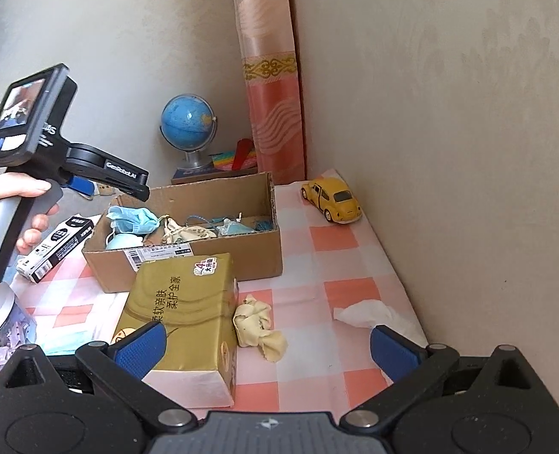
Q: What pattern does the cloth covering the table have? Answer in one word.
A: Checked
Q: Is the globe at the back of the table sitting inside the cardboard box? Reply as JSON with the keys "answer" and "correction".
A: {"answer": "no", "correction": "The globe is behind the cardboard box, not inside it."}
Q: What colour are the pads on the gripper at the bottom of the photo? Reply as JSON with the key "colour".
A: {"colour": "blue"}
Q: With pixel column 466, row 239 as zero, what's the depth of pixel column 220, row 150 in cm? Tell me briefly.
A: Something like 110.6cm.
Q: Please report the distance between the lens and the yellow toy car at column 333, row 198. Use cm. Tell me briefly.
A: Depth: 42.6cm.
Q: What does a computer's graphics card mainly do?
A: A graphics card mainly produces the images that are shown on the screen.
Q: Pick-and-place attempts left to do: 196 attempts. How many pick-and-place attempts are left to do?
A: There are 196 attempts left to do.
